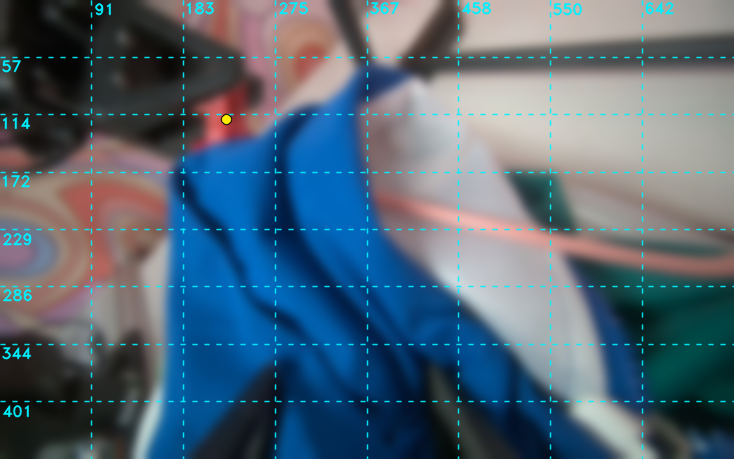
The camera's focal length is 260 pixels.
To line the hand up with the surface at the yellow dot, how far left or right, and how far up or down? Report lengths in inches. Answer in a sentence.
Shift 3.1 in left and 2.9 in up.
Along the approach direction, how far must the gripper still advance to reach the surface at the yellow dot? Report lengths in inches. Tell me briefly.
Something like 4.0 in.
